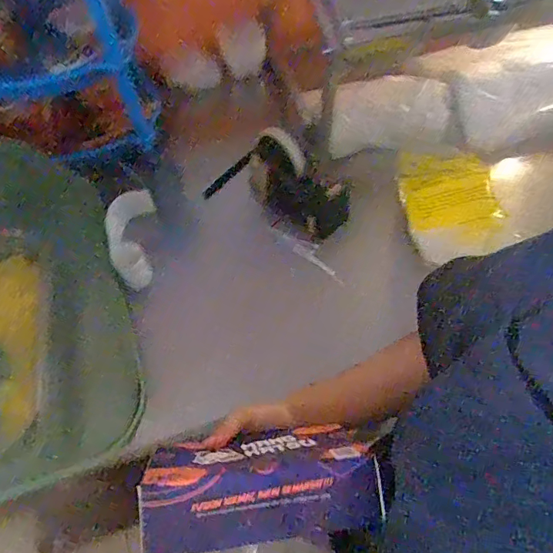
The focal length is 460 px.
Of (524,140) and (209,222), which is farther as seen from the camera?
(524,140)

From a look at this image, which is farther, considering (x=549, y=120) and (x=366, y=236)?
(x=549, y=120)

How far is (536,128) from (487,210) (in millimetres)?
224

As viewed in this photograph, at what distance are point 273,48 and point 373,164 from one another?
10.24 inches

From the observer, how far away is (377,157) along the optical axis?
28.63 inches

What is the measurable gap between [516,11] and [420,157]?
0.730 ft

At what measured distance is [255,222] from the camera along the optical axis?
0.674 m

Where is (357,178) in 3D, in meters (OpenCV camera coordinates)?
(0.125, -0.151, 0.707)

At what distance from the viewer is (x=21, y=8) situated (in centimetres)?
59.3

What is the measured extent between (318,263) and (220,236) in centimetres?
14.7

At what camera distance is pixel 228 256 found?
66.3 cm

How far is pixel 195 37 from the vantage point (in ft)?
2.589

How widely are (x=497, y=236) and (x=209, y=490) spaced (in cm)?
49.0

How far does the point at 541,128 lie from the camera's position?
74.0 centimetres

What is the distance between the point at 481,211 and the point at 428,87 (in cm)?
22.2

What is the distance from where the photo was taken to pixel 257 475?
34.2cm

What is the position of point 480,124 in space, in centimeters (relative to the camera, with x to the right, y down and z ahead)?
(32.0, -23.8, 72.0)

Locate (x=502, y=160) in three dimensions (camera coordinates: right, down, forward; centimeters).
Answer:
(36.1, -18.5, 73.5)

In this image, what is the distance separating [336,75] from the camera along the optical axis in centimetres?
70.2

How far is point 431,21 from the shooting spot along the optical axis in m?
0.558
